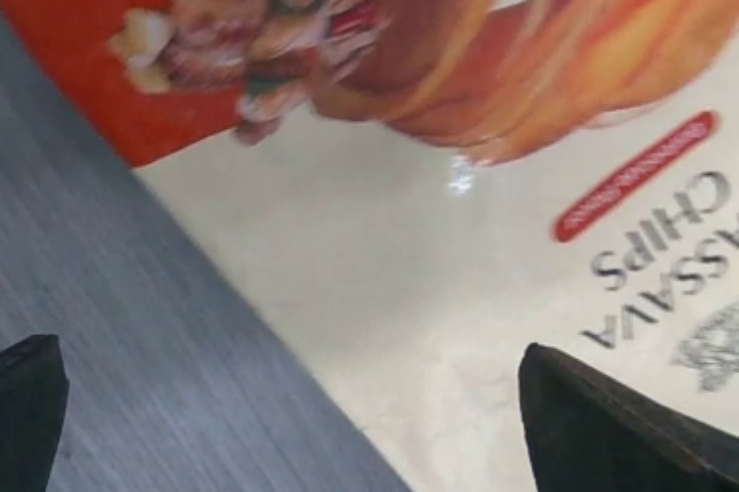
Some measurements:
whats the distance gripper tips -> the bag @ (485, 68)
Use cm. Round it. Answer in a sentence.
Distance from the claw tips to the bag is estimated at 8 centimeters.
